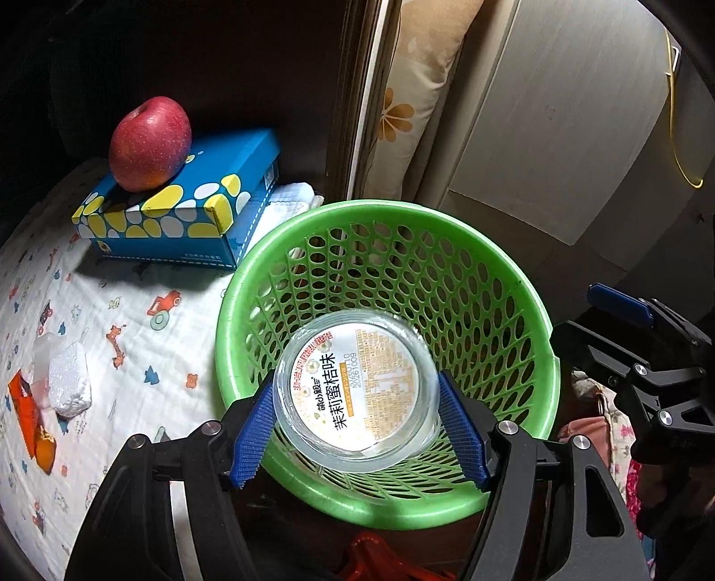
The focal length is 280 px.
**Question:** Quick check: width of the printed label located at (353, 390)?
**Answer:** 5.3 centimeters

